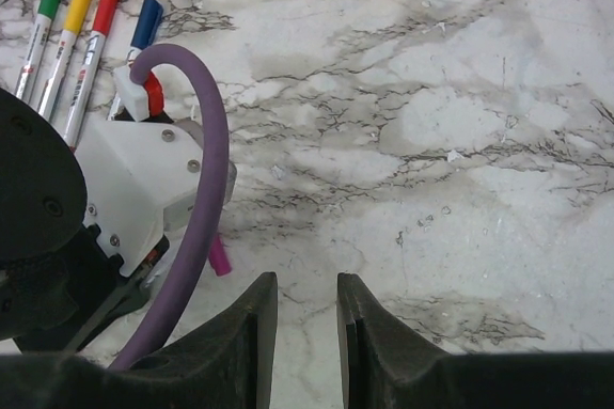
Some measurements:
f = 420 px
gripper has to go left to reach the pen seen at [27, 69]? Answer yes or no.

Yes

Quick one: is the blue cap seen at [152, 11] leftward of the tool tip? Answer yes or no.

Yes

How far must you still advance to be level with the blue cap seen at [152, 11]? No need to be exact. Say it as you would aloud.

Twenty-five centimetres

